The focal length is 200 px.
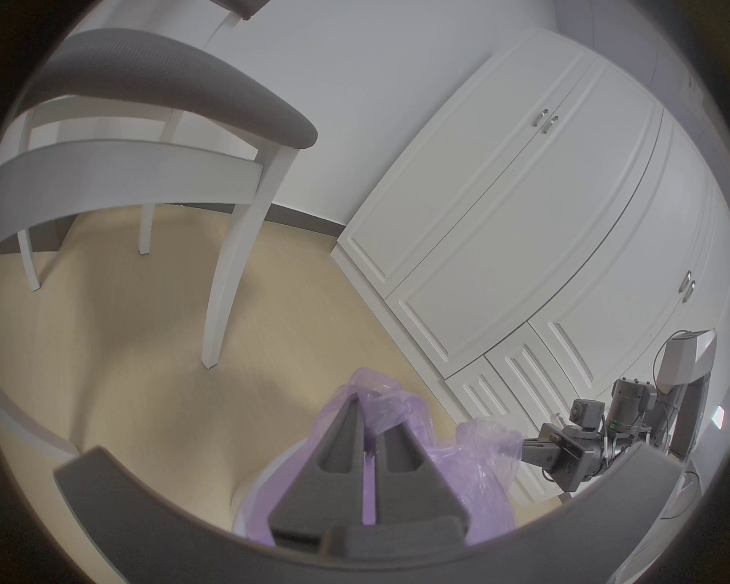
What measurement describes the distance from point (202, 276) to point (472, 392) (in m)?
0.94

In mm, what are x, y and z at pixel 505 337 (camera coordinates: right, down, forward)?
(463, 145, 557)

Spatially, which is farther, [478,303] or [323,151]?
[323,151]

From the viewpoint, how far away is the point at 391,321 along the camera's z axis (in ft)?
2.69

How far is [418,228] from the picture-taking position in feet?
2.38

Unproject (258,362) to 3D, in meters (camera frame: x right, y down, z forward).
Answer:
(-0.241, 0.158, 0.402)

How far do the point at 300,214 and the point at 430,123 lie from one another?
74.1 centimetres

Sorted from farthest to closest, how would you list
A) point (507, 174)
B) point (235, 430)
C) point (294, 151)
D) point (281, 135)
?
1. point (507, 174)
2. point (235, 430)
3. point (294, 151)
4. point (281, 135)

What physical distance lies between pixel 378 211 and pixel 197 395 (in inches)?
34.05

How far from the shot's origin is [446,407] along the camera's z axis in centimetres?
68.2

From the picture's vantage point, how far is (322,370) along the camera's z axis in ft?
1.66

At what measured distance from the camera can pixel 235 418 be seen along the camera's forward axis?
289 mm

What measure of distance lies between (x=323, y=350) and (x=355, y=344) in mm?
137

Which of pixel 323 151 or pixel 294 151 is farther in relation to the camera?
pixel 323 151

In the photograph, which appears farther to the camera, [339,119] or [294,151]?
[339,119]

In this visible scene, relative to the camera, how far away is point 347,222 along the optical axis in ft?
3.91

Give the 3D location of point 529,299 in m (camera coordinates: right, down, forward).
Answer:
(0.520, 0.020, 0.511)

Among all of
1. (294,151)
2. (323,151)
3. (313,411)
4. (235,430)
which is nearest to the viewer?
(294,151)

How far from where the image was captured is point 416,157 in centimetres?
70.5

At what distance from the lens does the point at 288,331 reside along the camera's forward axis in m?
0.52

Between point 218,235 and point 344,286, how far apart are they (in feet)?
1.80

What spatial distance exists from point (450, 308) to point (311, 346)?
1.578 ft

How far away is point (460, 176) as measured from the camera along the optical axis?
0.61 metres
